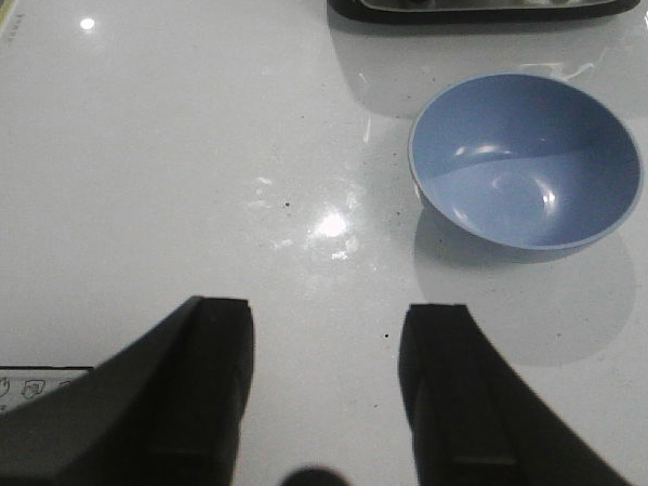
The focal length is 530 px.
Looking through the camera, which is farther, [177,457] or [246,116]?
[246,116]

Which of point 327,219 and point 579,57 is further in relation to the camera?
point 579,57

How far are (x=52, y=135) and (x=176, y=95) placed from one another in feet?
0.332

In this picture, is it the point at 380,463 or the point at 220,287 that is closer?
the point at 380,463

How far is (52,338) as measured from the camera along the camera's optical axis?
337 mm

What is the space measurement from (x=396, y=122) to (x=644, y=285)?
20.0 centimetres

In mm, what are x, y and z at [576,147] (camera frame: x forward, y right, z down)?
(349, 167, -63)

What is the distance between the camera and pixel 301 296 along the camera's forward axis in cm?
33.9

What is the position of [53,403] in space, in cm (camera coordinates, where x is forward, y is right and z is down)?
(7.7, -3.8, 2.2)

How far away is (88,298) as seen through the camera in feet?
1.146

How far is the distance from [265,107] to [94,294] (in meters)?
0.189

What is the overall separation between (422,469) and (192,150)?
35.2cm

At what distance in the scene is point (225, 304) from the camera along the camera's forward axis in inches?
4.50

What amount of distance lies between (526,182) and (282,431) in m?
0.229

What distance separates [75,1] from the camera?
1.675 ft

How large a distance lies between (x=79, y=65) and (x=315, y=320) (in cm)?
32.0

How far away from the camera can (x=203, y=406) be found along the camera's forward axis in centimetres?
8.7

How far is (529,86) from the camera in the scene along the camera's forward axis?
34.7cm

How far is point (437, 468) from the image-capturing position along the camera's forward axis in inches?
3.20

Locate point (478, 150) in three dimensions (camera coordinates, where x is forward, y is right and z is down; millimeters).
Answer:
(376, 111, -66)

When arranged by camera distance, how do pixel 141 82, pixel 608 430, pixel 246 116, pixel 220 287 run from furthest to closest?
pixel 141 82 → pixel 246 116 → pixel 220 287 → pixel 608 430

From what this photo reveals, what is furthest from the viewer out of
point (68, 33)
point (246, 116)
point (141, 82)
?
point (68, 33)

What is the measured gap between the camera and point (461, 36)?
0.449m
